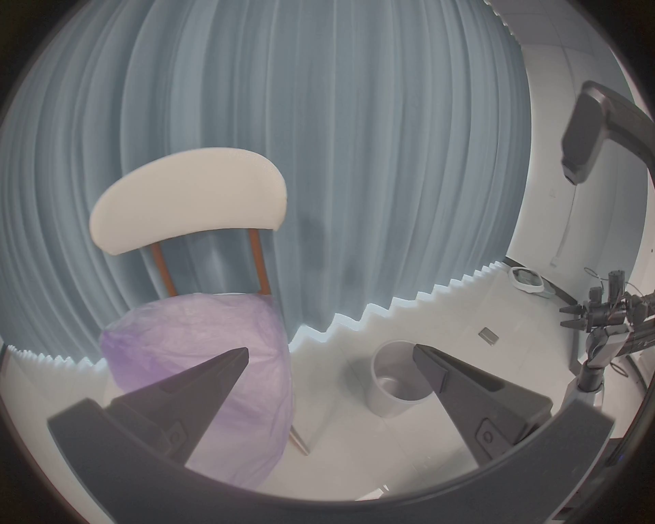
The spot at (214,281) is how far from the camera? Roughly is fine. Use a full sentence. The spot at (214,281) appears at a camera distance of 22 inches.
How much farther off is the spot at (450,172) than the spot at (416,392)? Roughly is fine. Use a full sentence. Seen from the camera, the spot at (450,172) lies further off than the spot at (416,392) by about 8 inches.
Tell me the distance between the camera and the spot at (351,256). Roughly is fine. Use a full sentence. In this image, the depth of the spot at (351,256) is roughly 30 inches.
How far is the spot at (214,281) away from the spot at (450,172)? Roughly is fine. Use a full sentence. The actual distance between the spot at (214,281) and the spot at (450,172) is close to 45 inches.
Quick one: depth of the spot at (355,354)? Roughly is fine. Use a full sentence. From the lens, the spot at (355,354) is about 30 inches away.
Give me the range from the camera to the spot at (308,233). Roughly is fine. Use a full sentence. The depth at the spot at (308,233) is 25 inches.
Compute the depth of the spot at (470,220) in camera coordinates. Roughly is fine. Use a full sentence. The spot at (470,220) is at a depth of 37 inches.
